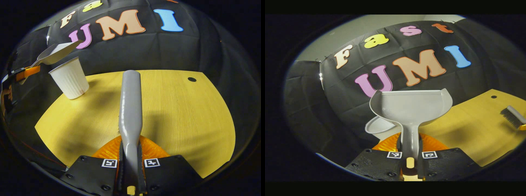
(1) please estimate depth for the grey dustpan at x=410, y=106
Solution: Close to 183 mm.
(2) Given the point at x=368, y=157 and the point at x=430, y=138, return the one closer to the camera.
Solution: The point at x=368, y=157 is in front.
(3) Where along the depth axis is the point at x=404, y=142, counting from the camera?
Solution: Somewhere near 104 mm.
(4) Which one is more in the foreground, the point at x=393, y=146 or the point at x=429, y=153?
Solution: The point at x=429, y=153, by the look of it.
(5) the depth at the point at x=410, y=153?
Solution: Close to 88 mm.
